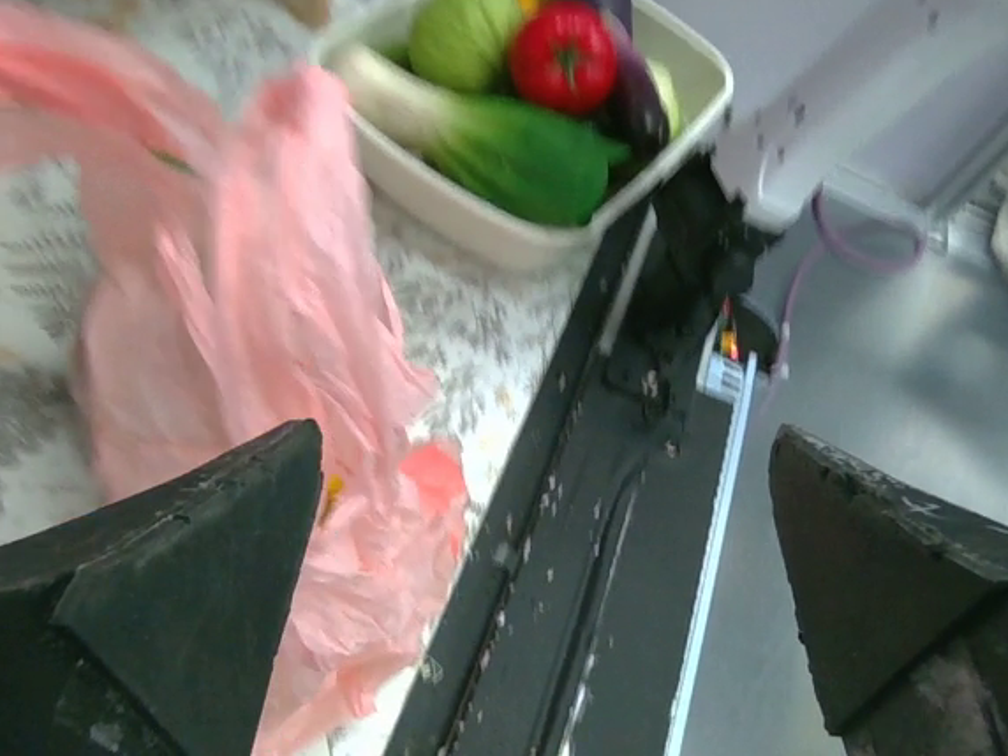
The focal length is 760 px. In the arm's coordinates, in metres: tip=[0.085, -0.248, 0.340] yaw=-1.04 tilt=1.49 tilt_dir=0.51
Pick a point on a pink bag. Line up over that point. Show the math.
Pink bag: pixel (25, 96)
Where the gripper would land: (375, 717)
Offset right in the picture ≈ -0.172 m
Offset up in the picture ≈ 0.161 m
Picture right, in the arm's axes = (cos(yaw), sin(yaw)) = (cos(-1.04), sin(-1.04)) = (0.506, -0.862)
Picture up, in the arm's axes = (-sin(yaw), cos(yaw)) = (0.862, 0.506)
Move = offset right * picture right + offset up * picture up = -0.172 * (0.506, -0.862) + 0.161 * (0.862, 0.506) = (0.052, 0.230) m
New position = tip + move = (0.085, -0.248) + (0.052, 0.230) = (0.137, -0.018) m
Length of the move = sqrt(0.052^2 + 0.230^2) = 0.236 m
Lined up before moving (within 0.02 m)? 0.236 >= 0.02, so no
